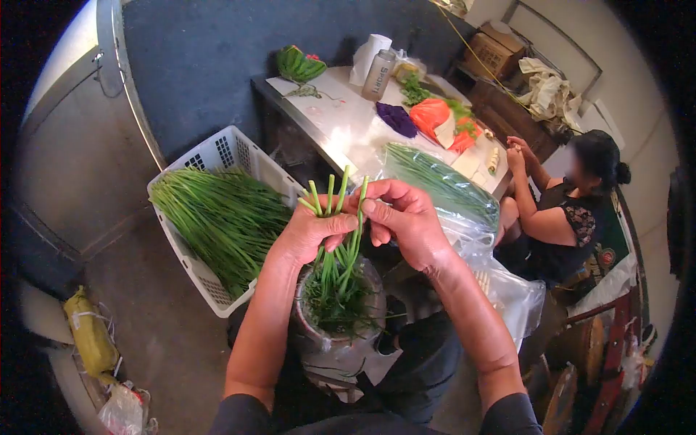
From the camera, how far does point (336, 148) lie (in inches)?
20.27

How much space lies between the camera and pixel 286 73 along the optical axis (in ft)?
1.914

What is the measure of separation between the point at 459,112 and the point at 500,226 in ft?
1.632

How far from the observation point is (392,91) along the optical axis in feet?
2.511

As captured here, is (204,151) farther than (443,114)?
No

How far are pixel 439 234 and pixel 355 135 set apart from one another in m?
0.405

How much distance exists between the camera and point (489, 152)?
28.37 inches

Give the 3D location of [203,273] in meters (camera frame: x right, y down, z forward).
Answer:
(-0.330, 0.116, 0.426)

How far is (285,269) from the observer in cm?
28.8

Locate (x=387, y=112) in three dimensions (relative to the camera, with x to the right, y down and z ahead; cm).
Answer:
(13.1, -35.2, 63.8)

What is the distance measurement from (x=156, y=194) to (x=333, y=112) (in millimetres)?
543

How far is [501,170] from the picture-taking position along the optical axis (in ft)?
2.234

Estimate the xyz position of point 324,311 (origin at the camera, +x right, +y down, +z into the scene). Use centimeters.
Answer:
(-6.4, 25.2, 59.8)

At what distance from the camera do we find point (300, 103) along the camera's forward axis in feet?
1.909

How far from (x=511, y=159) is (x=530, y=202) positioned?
182mm

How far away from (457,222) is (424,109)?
1.304 ft

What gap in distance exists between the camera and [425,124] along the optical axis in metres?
0.619

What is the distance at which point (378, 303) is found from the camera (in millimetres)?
619

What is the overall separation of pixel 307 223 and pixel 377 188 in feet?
0.308
